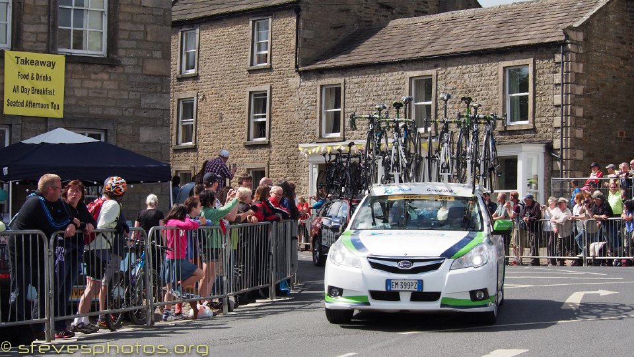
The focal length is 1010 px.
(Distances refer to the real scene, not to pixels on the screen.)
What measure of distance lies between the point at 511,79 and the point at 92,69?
15896mm

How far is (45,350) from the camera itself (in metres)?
10.1

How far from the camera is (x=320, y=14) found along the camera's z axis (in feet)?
128

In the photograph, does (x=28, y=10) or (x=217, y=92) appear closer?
(x=28, y=10)

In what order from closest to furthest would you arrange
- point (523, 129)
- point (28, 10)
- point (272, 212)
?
point (272, 212)
point (28, 10)
point (523, 129)

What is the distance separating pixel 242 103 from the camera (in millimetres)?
40000

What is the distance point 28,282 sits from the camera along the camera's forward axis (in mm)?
10547

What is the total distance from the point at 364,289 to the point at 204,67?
3132cm

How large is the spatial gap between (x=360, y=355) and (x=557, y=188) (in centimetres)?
2044

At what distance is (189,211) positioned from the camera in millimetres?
13336

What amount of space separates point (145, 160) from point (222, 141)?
23.4 metres

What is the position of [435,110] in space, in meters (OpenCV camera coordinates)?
(4.05, -2.33, 34.47)

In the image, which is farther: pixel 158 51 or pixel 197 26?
pixel 197 26

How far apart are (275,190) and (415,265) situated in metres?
6.21

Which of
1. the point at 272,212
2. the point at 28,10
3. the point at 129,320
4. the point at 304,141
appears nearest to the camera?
the point at 129,320

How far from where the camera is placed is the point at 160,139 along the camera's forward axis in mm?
21562

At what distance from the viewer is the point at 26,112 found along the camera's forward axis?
20.1 meters

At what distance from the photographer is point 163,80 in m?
21.7

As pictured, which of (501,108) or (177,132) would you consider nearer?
(501,108)

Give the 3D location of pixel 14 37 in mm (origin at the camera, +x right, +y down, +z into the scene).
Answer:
(-6026, -2812, 20141)

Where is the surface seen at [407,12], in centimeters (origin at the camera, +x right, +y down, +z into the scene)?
(368, -673, 4094)

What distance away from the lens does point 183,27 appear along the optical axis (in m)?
42.3

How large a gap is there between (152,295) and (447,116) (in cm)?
2327
